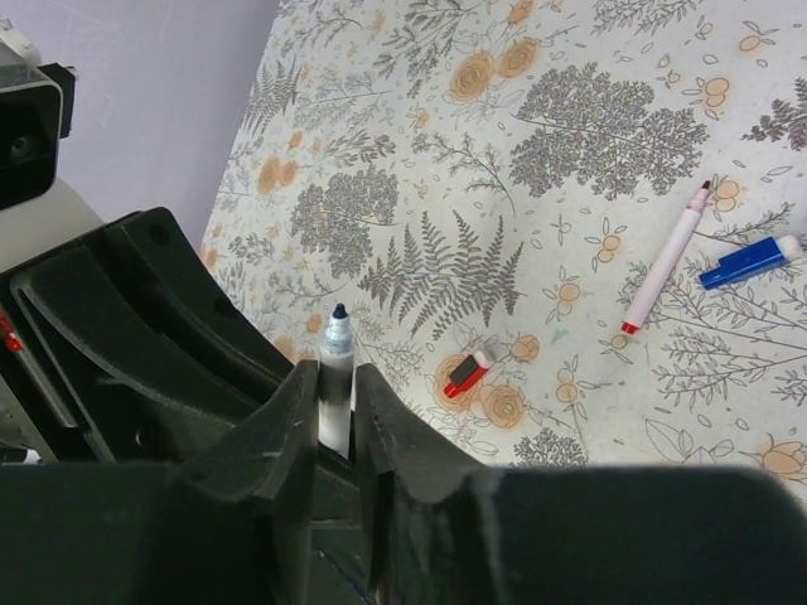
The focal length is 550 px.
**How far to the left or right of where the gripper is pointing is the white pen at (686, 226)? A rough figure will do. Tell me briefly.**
Maybe 18 cm to the right.

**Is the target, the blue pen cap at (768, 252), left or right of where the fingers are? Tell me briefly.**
right

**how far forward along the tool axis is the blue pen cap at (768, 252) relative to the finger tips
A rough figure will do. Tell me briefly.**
10 cm ahead.

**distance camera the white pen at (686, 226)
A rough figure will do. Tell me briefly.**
28 cm.

